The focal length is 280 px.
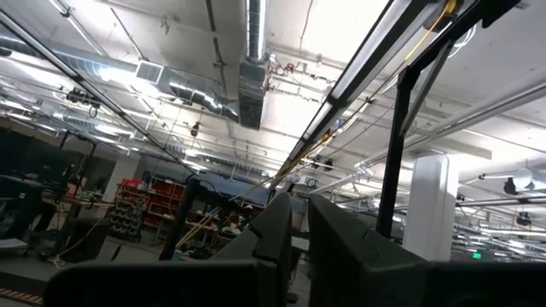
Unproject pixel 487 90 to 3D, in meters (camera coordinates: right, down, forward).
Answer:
(2.164, -0.664, 2.787)

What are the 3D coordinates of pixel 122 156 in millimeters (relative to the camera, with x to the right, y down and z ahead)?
(-3133, 12, 5627)

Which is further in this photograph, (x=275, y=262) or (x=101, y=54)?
(x=101, y=54)

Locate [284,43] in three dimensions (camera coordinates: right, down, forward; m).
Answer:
(0.096, -1.173, 2.887)

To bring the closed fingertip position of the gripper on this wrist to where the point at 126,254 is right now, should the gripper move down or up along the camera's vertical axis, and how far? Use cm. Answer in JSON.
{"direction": "down", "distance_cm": 158.0}

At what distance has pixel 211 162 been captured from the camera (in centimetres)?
601.4

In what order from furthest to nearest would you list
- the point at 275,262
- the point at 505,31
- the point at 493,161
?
the point at 493,161, the point at 505,31, the point at 275,262

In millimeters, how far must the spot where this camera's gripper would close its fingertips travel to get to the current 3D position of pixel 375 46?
1775

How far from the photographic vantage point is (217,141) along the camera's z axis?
19.464 ft

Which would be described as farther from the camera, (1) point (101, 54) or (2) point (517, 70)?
(1) point (101, 54)

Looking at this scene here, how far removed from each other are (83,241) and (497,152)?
5970mm

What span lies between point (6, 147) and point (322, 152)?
4795 millimetres

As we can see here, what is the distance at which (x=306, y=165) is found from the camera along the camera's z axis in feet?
18.623

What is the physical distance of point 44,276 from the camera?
3068 mm

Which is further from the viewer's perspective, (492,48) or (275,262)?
(492,48)

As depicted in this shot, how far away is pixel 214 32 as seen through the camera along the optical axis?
296.3 cm

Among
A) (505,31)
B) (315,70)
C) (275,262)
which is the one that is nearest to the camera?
(275,262)

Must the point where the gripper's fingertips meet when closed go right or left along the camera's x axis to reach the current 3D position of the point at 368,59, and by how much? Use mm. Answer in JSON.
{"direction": "right", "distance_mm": 587}

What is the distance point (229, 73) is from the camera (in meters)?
3.608

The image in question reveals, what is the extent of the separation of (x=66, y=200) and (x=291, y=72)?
3.578m

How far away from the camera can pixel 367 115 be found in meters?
3.878

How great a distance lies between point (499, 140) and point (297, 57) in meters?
2.870

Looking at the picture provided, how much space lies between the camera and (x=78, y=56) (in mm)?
3546

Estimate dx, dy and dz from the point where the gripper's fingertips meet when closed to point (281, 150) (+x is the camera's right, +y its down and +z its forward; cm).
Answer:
(12.2, -12.8, 548.7)

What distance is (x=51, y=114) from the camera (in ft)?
17.870

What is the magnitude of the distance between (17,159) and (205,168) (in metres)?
3.106

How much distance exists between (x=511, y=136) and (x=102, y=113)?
6.740m
